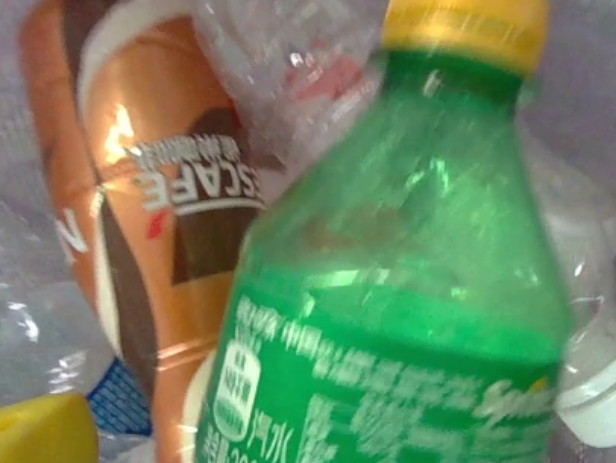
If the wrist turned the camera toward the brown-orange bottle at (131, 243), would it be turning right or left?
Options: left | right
left
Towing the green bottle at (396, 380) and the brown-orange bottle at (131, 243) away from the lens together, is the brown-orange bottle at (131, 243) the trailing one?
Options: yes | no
no
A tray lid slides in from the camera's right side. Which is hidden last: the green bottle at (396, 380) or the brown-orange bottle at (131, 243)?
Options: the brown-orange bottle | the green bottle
the brown-orange bottle
